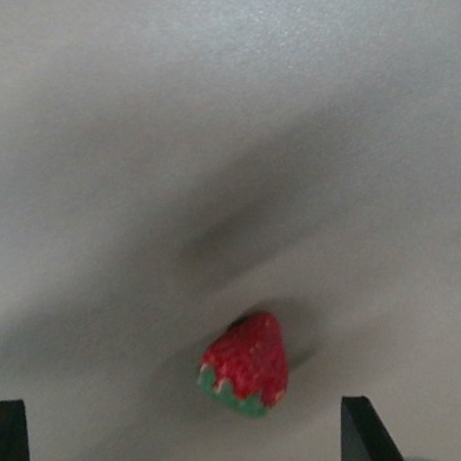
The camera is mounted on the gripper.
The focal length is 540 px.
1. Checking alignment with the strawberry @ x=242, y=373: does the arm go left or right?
right
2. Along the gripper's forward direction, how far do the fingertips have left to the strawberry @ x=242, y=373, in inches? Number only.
0.7
